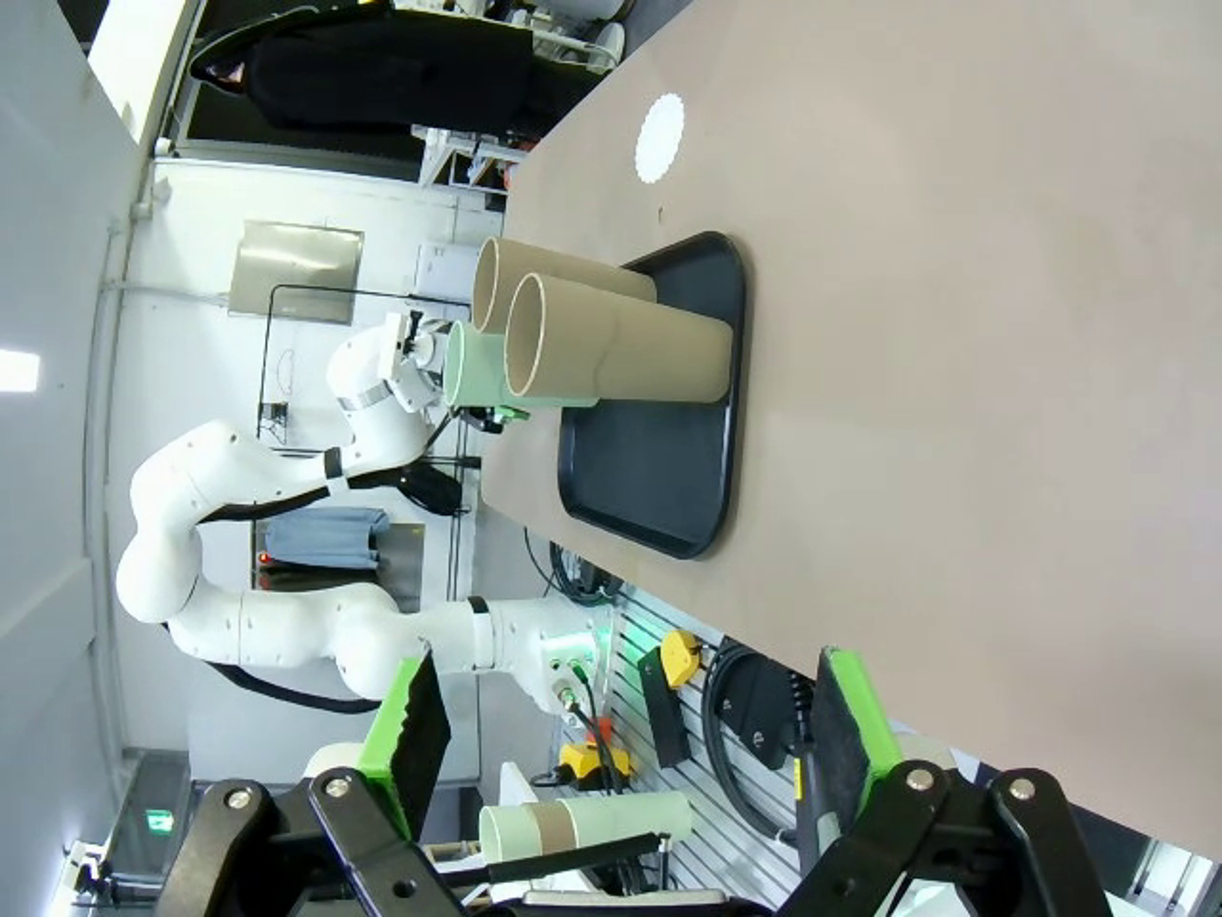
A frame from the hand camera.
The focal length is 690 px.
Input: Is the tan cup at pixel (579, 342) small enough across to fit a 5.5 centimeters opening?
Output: No.
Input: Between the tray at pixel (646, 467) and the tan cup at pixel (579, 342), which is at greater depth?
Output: The tray.
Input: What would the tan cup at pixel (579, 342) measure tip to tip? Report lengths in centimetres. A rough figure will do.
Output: 17 centimeters.
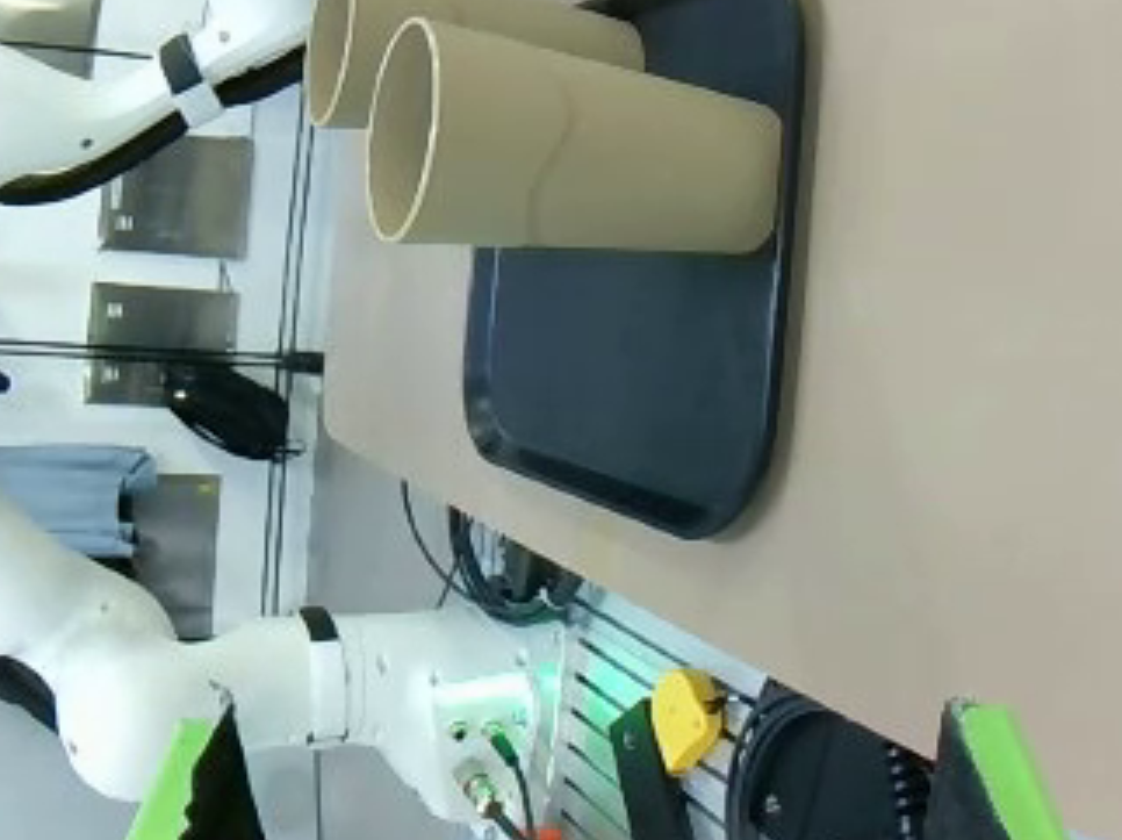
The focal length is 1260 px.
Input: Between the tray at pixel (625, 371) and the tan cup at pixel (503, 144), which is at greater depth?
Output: The tray.
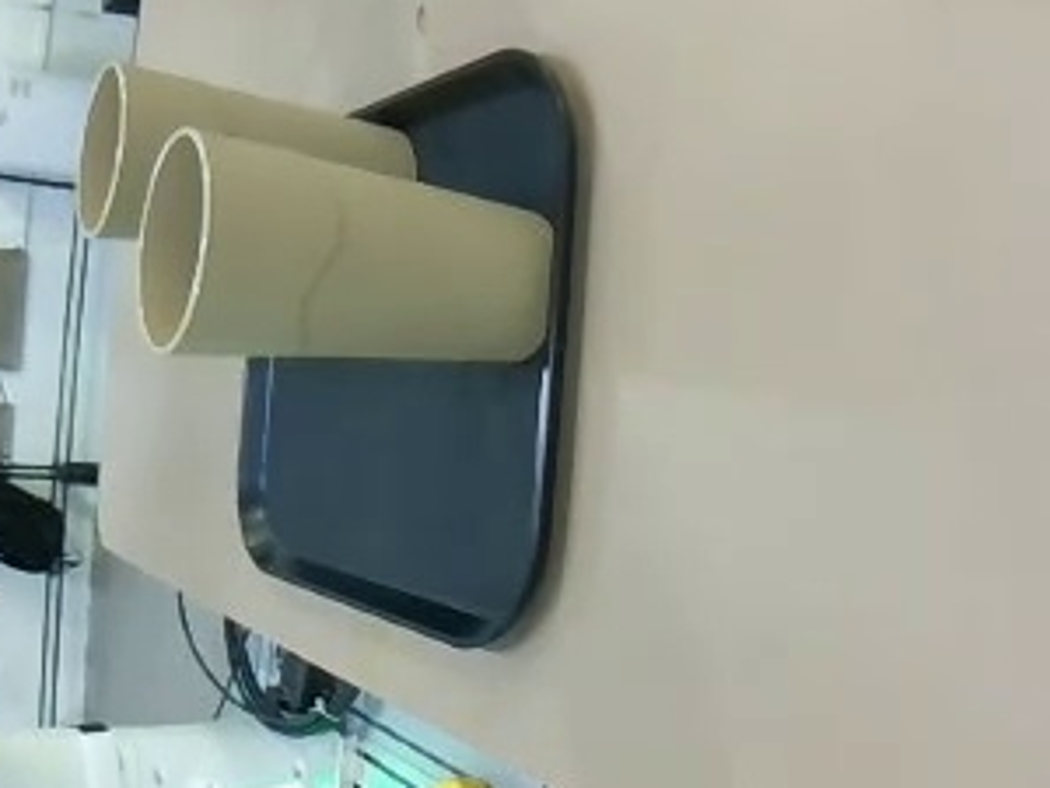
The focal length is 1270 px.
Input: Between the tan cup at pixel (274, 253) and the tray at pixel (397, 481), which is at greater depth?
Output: The tray.
